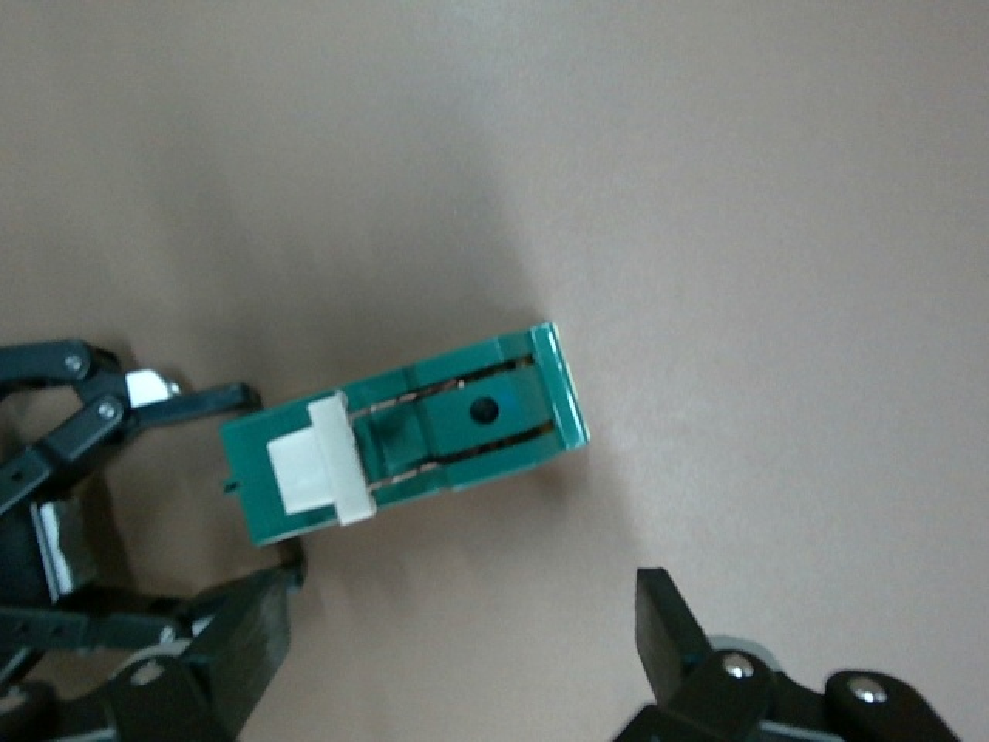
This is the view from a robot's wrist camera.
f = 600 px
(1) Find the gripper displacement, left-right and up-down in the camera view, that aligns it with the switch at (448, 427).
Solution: That's 0.4 centimeters to the left and 4.1 centimeters up.
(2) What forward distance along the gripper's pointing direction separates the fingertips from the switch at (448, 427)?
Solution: I'd say 2.3 centimeters.
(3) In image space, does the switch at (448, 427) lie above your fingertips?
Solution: Yes.
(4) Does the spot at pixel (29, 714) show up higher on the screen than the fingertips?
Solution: No.
